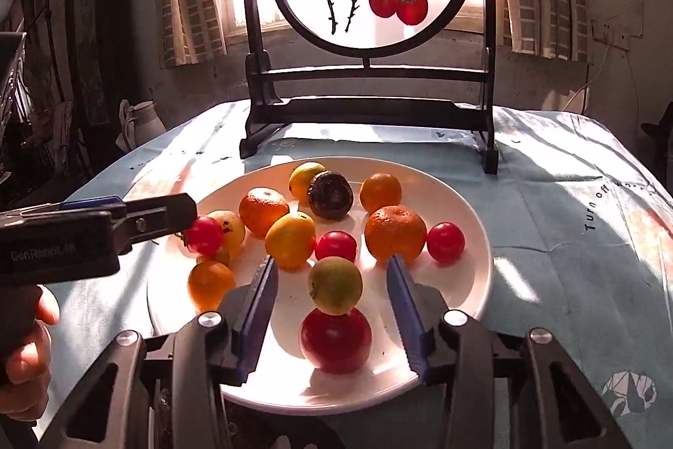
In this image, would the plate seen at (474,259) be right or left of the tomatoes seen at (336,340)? Right
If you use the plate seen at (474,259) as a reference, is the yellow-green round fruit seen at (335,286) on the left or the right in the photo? Left
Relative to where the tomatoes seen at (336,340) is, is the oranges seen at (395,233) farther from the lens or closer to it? Farther
